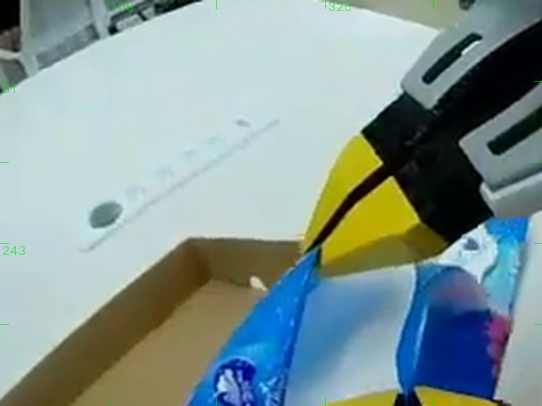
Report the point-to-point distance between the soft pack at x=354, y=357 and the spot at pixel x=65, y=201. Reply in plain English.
The distance is about 46.4 centimeters.
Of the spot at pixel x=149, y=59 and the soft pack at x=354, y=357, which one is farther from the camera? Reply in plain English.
That's the spot at pixel x=149, y=59.
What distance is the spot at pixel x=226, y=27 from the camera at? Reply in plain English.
86.5 centimeters, roughly.
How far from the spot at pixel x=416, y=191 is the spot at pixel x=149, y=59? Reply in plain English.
~76.9 centimeters
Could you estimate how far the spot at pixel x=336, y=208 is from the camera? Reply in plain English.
Around 14.7 centimeters.
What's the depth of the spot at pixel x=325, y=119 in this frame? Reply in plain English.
Depth: 55.3 centimeters.
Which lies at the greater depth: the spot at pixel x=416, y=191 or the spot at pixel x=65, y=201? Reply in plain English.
The spot at pixel x=65, y=201 is the farther one.
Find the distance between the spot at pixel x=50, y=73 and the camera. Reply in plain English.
Looks like 82.9 centimeters.
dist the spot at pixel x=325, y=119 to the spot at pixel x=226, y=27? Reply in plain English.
I'd say 43.7 centimeters.
